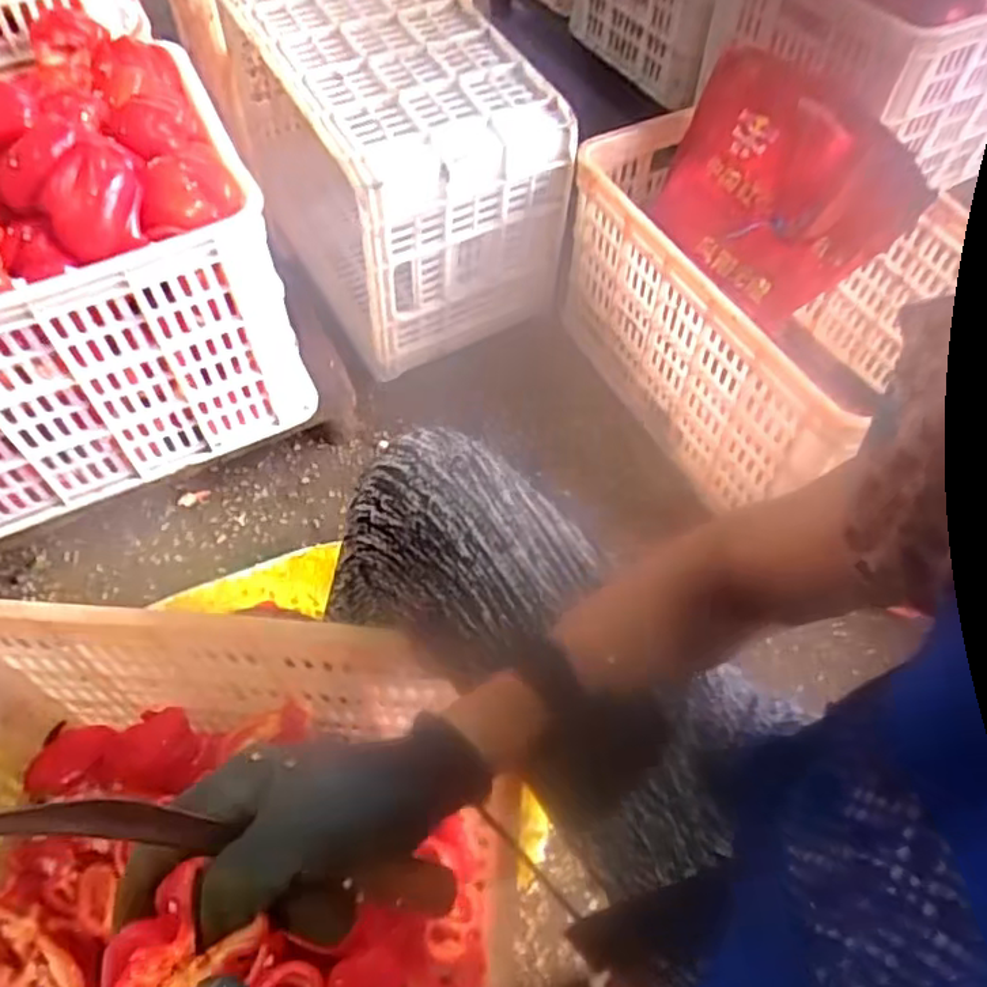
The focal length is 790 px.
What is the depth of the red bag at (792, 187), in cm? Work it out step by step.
Endpoints: (711, 73), (888, 249)
Actual size ≈ 30.3 cm
Apparent size = sqrt((888 - 711)^2 + (249 - 73)^2) = 250 px
Distance = focal length * actual size / apparent size = 790 * 30.3 / 250 = 95.7 cm
